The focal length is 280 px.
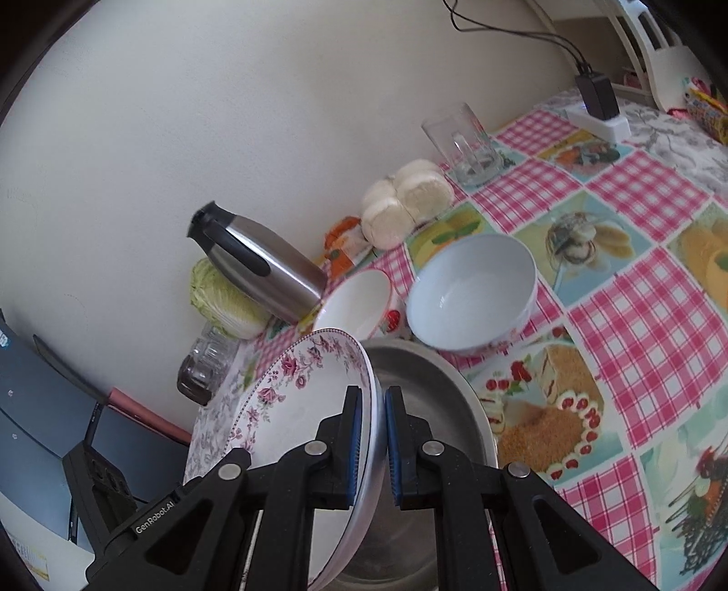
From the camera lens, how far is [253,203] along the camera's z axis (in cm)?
55.0

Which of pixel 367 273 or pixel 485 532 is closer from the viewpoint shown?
pixel 485 532

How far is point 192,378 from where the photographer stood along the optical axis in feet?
2.06

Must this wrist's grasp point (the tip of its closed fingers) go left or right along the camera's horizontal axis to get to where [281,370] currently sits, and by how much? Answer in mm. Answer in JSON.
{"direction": "left", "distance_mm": 70}

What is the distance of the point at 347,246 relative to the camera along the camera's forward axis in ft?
1.47

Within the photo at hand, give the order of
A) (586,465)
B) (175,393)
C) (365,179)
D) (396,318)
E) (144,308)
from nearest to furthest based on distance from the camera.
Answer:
(586,465) < (396,318) < (365,179) < (144,308) < (175,393)

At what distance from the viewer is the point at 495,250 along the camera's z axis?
21.9 cm

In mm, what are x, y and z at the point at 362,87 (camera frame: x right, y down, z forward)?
(-13, -446, 398)

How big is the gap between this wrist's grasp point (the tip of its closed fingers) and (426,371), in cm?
7.6

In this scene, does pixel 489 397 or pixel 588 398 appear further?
pixel 489 397

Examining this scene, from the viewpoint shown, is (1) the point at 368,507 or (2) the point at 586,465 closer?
(1) the point at 368,507

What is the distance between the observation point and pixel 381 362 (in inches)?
9.06

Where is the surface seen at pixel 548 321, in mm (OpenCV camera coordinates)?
(149, 0, 198)

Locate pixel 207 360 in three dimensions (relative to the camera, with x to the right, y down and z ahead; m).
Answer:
(-0.398, 0.097, 0.602)

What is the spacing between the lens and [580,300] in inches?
7.19

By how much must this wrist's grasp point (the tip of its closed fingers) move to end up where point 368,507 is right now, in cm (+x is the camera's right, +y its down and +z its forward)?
(-0.1, 2.7, -4.9)

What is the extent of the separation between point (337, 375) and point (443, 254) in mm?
150

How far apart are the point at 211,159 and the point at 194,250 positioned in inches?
9.86

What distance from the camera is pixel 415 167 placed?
14.56 inches

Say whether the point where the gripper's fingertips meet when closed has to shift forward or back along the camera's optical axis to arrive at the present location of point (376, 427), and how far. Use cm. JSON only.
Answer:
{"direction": "back", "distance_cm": 2.9}

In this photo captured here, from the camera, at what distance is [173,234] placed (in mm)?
570

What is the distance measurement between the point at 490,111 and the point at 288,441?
0.65 meters

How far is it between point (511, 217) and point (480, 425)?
0.25 m

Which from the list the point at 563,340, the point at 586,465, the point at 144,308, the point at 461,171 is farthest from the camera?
the point at 144,308

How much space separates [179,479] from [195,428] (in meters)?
0.83

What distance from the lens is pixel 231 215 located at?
42.1 centimetres

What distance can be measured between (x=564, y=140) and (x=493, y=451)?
16.91 inches
